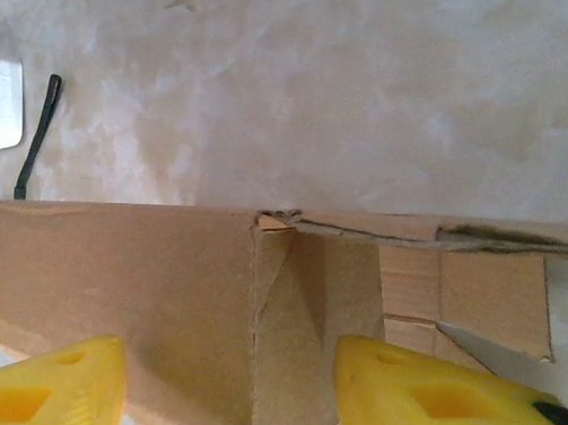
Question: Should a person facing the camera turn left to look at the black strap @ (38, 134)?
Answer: No.

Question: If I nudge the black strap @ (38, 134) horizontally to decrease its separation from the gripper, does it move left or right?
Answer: Right.

